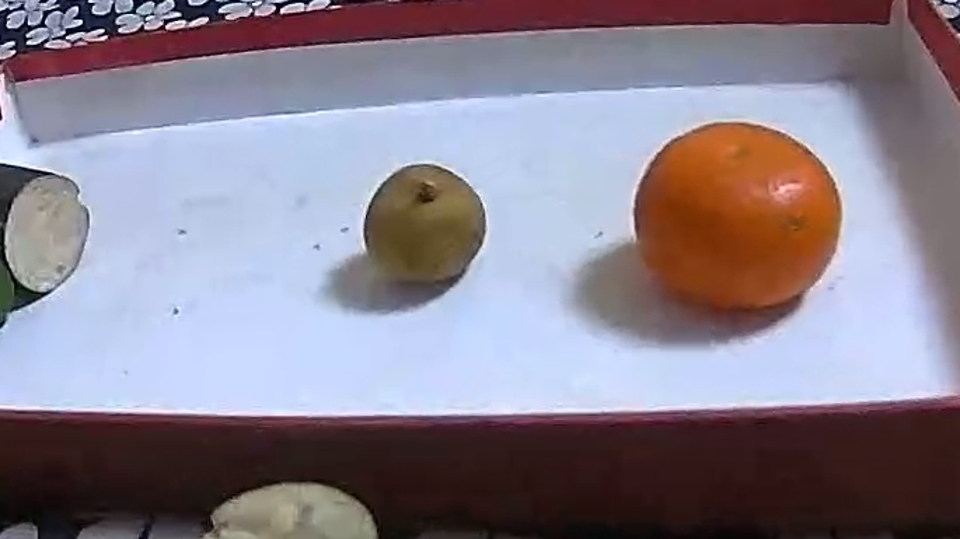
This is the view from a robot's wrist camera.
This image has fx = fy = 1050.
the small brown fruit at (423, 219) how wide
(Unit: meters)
I'd estimate 0.028 meters.

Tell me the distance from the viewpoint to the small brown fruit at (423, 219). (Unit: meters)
Depth: 0.234 meters.

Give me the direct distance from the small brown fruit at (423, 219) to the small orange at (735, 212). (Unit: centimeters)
6.9 centimeters or so.

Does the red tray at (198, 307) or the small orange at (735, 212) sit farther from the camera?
Probably the red tray.

